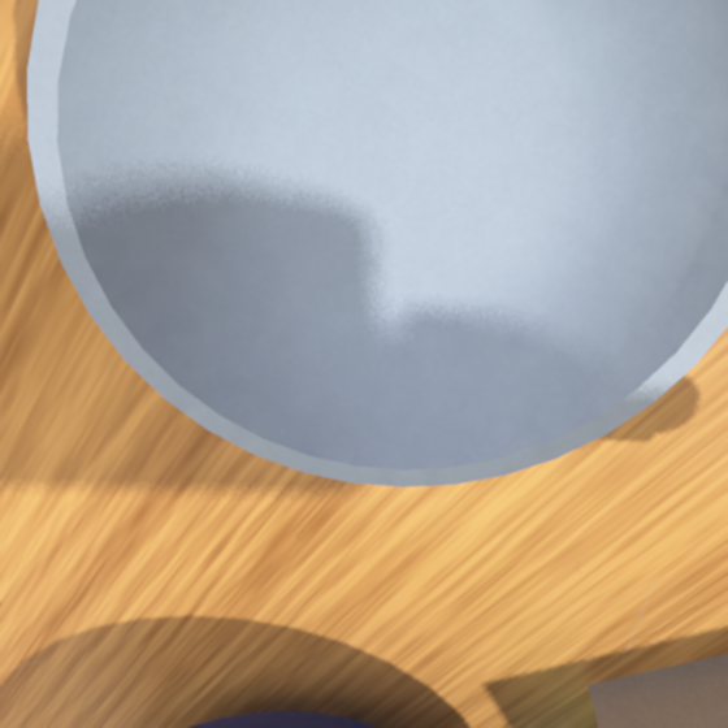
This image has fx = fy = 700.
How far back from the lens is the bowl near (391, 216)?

0.093m

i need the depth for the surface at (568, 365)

0.091m

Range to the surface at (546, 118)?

0.086m

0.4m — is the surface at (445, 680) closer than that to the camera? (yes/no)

yes

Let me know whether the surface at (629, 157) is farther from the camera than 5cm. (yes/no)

yes

